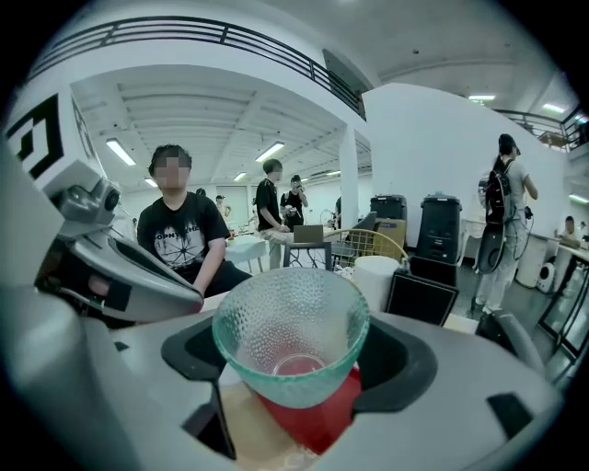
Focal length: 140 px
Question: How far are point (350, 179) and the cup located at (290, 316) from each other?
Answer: 2.47m

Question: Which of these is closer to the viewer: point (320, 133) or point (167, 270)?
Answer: point (167, 270)

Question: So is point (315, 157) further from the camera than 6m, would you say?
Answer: no

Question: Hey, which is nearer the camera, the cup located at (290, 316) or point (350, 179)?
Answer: the cup located at (290, 316)

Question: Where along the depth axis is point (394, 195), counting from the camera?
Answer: 1.80m

